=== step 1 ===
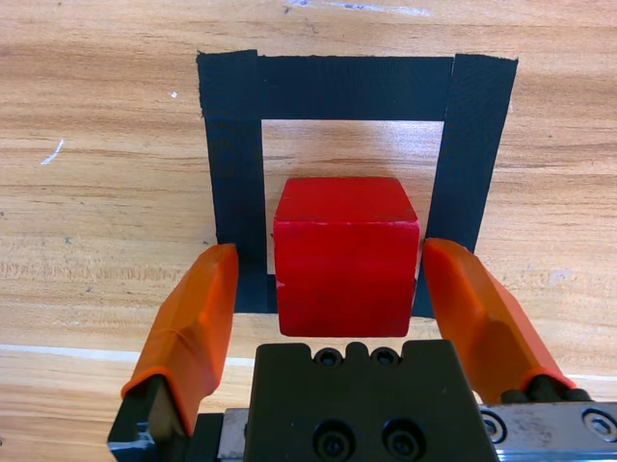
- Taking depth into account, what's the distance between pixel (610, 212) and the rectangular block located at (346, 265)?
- 0.107 metres
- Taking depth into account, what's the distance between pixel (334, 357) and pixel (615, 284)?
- 0.137 metres
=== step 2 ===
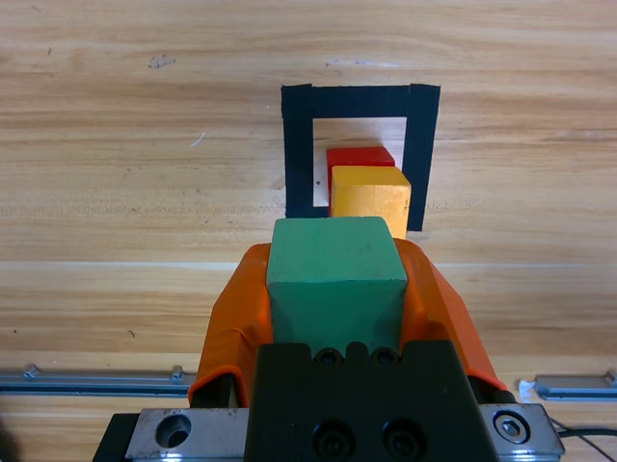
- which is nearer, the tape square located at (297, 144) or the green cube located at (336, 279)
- the green cube
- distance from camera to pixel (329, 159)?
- 0.244 metres
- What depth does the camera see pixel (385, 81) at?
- 0.243 metres
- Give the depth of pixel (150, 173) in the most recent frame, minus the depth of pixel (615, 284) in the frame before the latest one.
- 0.120 metres
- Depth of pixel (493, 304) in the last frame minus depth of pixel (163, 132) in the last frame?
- 0.051 metres
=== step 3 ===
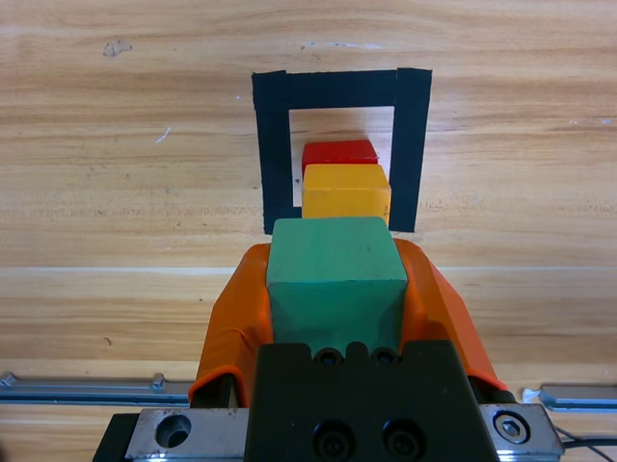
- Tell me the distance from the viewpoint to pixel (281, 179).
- 0.245 metres
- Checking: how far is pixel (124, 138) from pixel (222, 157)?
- 0.062 metres
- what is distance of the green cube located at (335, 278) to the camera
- 0.114 metres
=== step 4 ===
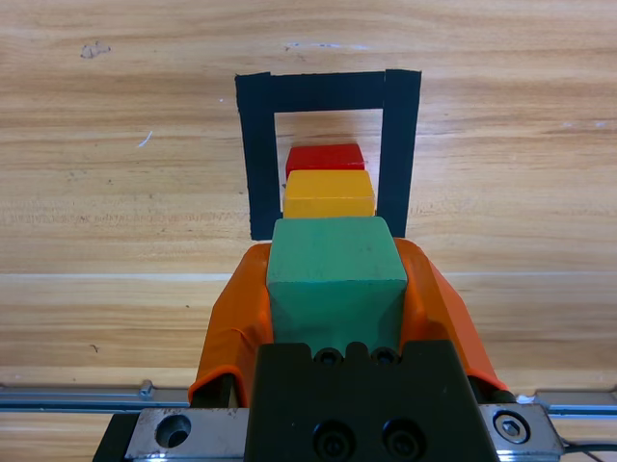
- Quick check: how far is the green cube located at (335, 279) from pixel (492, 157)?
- 0.162 metres
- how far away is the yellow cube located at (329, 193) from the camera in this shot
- 0.160 metres
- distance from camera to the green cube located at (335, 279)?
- 0.114 metres
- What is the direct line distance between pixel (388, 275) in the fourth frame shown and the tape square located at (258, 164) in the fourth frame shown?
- 0.141 metres
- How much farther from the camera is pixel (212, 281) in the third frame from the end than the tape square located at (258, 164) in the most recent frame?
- 0.073 metres
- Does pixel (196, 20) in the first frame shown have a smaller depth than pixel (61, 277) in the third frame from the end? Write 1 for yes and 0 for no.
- 1
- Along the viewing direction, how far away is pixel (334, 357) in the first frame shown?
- 0.082 metres
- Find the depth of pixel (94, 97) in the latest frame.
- 0.217 metres
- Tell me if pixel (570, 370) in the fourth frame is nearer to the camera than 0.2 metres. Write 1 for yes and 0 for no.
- 0
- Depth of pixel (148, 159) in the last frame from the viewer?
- 0.233 metres
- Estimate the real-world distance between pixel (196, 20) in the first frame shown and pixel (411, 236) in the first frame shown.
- 0.094 metres
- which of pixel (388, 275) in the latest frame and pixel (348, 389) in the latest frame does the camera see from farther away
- pixel (388, 275) in the latest frame
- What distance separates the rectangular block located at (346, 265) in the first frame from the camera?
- 0.107 metres
